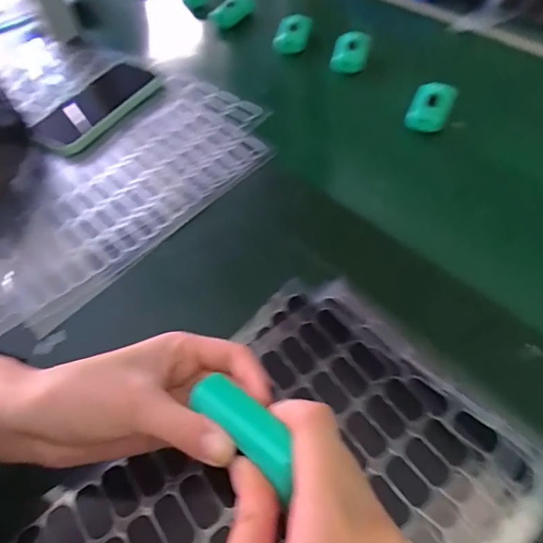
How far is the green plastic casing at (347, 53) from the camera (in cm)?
57.1
